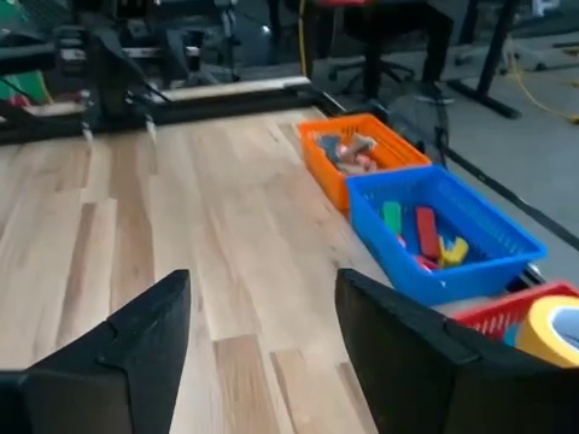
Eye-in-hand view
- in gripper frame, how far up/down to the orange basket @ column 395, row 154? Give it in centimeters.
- You'd move 4 centimeters down.
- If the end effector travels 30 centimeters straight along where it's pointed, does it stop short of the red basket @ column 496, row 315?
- No.
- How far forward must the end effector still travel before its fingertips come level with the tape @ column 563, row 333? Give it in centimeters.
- 10 centimeters.
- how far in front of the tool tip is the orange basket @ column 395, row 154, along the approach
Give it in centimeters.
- 40 centimeters or so.
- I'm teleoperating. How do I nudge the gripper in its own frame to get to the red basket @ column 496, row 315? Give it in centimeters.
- The gripper should go 18 centimeters to the right, 11 centimeters down and 14 centimeters forward.
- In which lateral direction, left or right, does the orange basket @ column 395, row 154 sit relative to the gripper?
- Right for the orange basket @ column 395, row 154.
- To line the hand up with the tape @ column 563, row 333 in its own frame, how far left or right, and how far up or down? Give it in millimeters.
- The alignment correction needed for the tape @ column 563, row 333 in the gripper's own frame is 187 millimeters to the right and 90 millimeters down.
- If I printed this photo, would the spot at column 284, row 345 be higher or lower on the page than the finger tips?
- The spot at column 284, row 345 is lower in the photo.
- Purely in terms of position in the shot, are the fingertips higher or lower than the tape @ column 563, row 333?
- The fingertips are higher in the shot.
